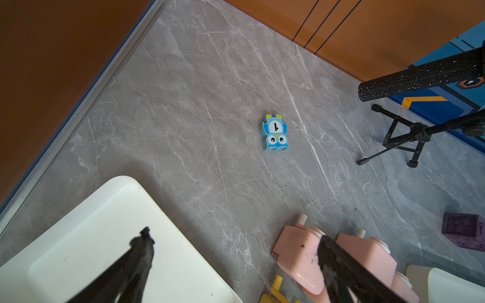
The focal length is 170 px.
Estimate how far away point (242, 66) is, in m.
0.39
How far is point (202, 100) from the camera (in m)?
0.34
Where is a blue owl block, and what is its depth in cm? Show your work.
Position in the image: (273, 128)
Endpoints: (272, 115), (275, 150)
Size in the image = √((275 − 272)² + (150 − 115)²) = 35 px
Real size ≈ 6.8 cm
Depth = focal length × real size ÷ size in the image = 170 × 6.8 ÷ 35 = 33.0 cm
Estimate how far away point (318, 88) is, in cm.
42.5
